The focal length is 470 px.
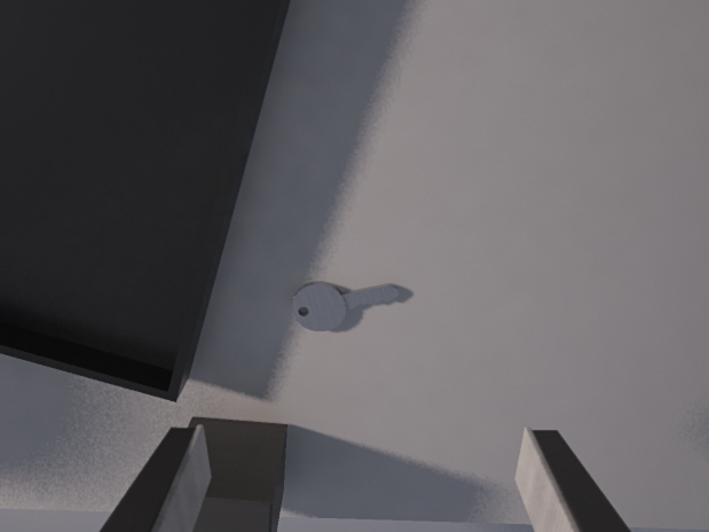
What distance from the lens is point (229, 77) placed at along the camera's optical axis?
14.5cm

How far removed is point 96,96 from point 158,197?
35 mm

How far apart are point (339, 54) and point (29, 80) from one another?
95 mm

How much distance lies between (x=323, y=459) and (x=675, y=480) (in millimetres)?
162

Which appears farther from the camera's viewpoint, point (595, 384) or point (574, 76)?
point (595, 384)

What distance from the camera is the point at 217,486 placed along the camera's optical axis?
6.74 inches

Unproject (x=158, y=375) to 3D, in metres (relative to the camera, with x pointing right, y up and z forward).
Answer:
(-0.076, -0.043, 0.184)

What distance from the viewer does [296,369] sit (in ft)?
0.631

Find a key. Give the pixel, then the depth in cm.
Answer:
(333, 303), 17.6 cm

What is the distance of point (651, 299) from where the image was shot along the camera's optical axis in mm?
178

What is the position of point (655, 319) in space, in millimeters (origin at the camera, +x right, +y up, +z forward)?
(116, -20, 182)

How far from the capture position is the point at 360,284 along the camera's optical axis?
0.177 metres

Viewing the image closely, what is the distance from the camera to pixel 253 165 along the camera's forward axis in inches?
6.24

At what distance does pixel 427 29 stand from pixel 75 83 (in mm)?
108

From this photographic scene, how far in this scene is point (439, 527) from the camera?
1.240 meters

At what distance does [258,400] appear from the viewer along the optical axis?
19.9cm

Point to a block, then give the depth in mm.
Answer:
(242,482), 174 mm

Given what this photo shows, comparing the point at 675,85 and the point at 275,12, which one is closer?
the point at 275,12

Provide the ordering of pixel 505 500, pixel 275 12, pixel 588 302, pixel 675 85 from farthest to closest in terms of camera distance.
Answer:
pixel 505 500 > pixel 588 302 > pixel 675 85 > pixel 275 12
